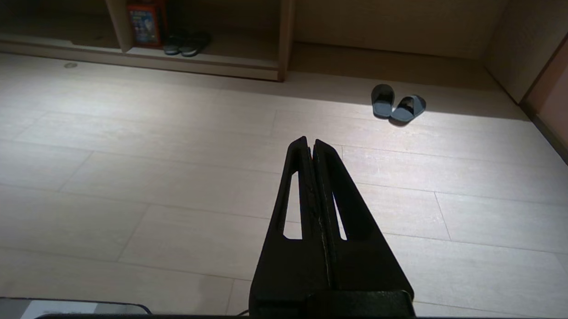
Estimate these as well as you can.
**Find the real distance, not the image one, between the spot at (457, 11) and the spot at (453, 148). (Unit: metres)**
0.959 metres

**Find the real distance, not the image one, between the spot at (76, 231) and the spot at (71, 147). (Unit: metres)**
0.403 metres

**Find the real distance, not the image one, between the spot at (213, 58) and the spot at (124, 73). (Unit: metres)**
0.445 metres

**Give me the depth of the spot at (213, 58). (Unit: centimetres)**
150.2 centimetres

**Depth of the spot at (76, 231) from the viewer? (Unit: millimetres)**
831 millimetres

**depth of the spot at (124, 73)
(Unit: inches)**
58.3 inches

